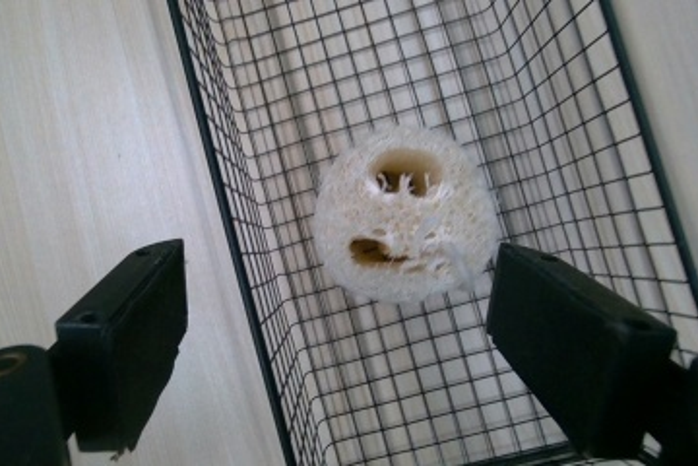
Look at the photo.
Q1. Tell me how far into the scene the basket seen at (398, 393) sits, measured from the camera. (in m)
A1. Looking through the camera, the basket seen at (398, 393) is about 0.218 m away.

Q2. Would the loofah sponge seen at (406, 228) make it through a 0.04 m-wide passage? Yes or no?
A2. no

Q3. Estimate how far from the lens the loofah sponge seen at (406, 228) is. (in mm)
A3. The distance between the lens and the loofah sponge seen at (406, 228) is 142 mm.

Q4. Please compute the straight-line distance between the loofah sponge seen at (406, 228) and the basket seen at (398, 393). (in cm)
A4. The distance from the loofah sponge seen at (406, 228) to the basket seen at (398, 393) is 11.5 cm.

